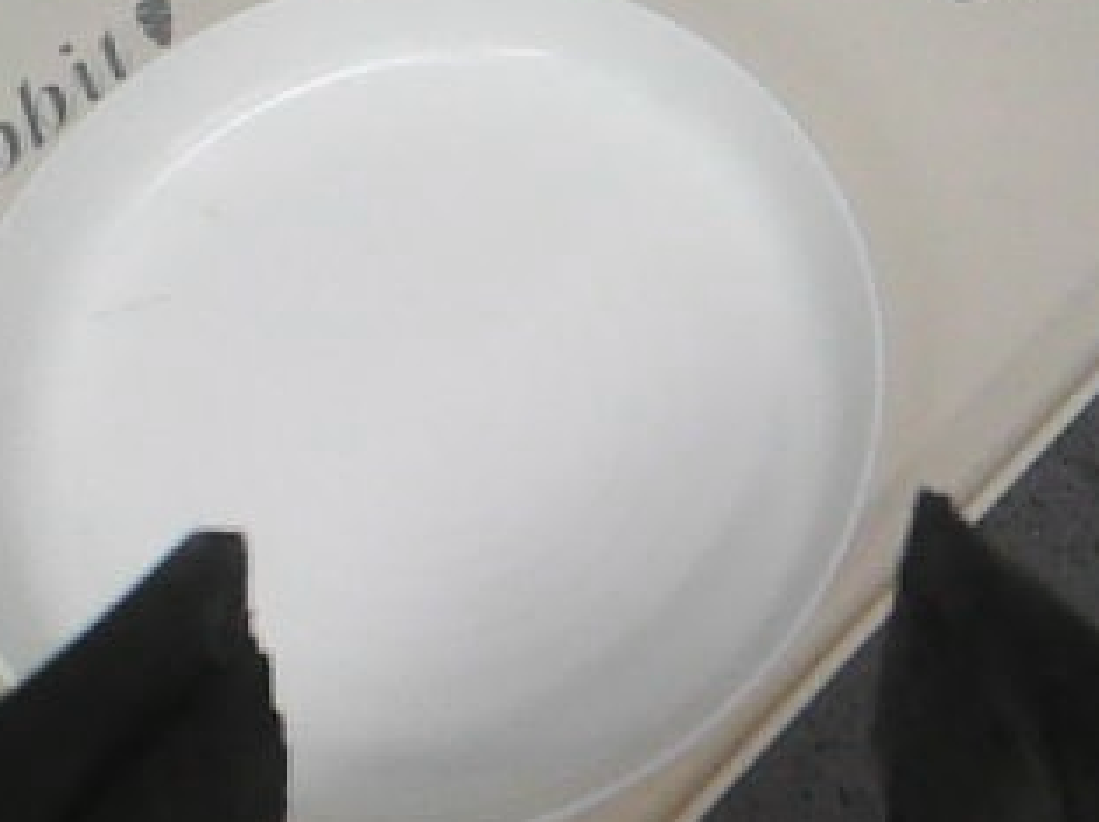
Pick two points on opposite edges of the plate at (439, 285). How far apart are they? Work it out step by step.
True span: about 17.8 cm
Edges: (48, 163), (791, 624)
Span in pixels = sqrt((791 - 48)^2 + (624 - 163)^2) = 874 px
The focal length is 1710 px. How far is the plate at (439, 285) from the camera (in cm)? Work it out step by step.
Distance from the camera = focal length * true span / span in pixels = 1710 * 17.8 / 874 = 34.8 cm
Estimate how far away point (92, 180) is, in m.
0.361
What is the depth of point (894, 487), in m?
0.331
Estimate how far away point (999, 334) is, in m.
0.343
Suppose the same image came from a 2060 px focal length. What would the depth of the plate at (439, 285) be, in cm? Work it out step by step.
Distance from the camera = focal length * true span / span in pixels = 2060 * 17.8 / 874 = 42.0 cm
